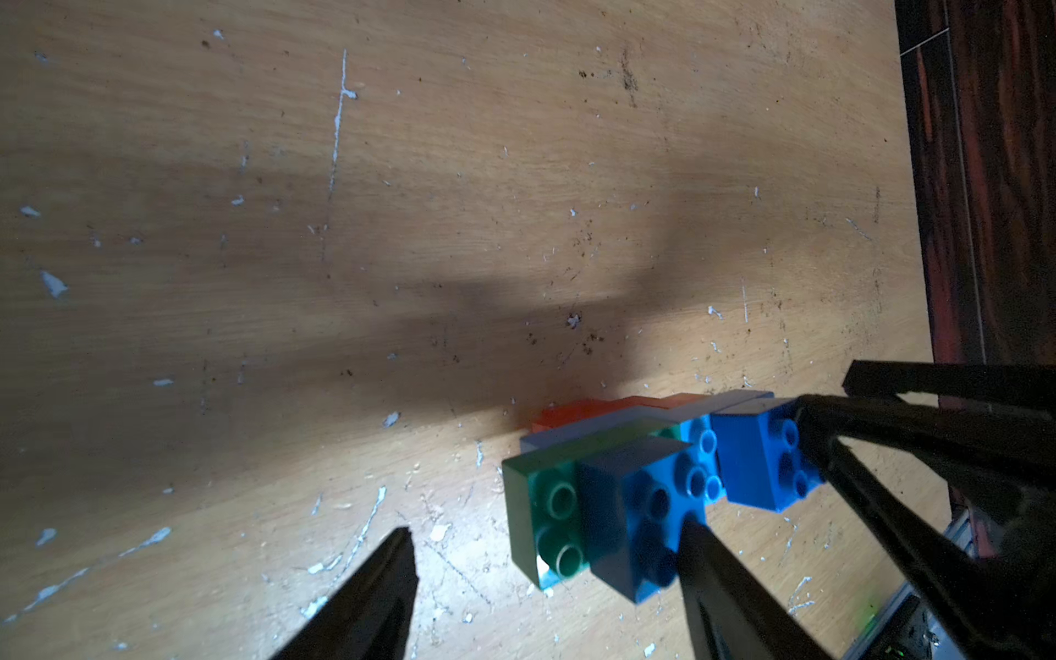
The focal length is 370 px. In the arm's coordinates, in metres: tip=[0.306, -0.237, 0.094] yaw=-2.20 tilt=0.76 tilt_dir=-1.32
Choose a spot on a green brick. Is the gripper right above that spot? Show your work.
Green brick: pixel (548, 553)
Spot straight below the gripper: (538, 542)
Error right in the image ≈ 0.002 m
Error up in the image ≈ -0.003 m
Image right, in the arm's axes = (cos(yaw), sin(yaw)) = (cos(-2.20), sin(-2.20)) = (-0.589, -0.808)
Image up, in the arm's axes = (-sin(yaw), cos(yaw)) = (0.808, -0.589)
Move = error right × image right + error up × image up = 0.002 × (-0.589, -0.808) + (-0.003) × (0.808, -0.589) = (-0.004, 0.000) m
Target = tip + move = (0.306, -0.237) + (-0.004, 0.000) = (0.302, -0.237) m
Length of the move = √((-0.004)² + 0.000²) = 0.004 m
Lined up (within 0.02 m)? 0.004 < 0.02, so yes
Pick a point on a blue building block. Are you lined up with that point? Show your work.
Blue building block: pixel (768, 473)
Spot straight below the gripper: (538, 542)
Error right in the image ≈ 0.083 m
Error up in the image ≈ 0.008 m
Image right, in the arm's axes = (cos(yaw), sin(yaw)) = (cos(-2.20), sin(-2.20)) = (-0.589, -0.808)
Image up, in the arm's axes = (-sin(yaw), cos(yaw)) = (0.808, -0.589)
Move = error right × image right + error up × image up = 0.083 × (-0.589, -0.808) + 0.008 × (0.808, -0.589) = (-0.042, -0.072) m
Target = tip + move = (0.306, -0.237) + (-0.042, -0.072) = (0.264, -0.309) m
Length of the move = √((-0.042)² + (-0.072)²) = 0.083 m
Lined up (within 0.02 m)? 0.083 ≥ 0.02, so no
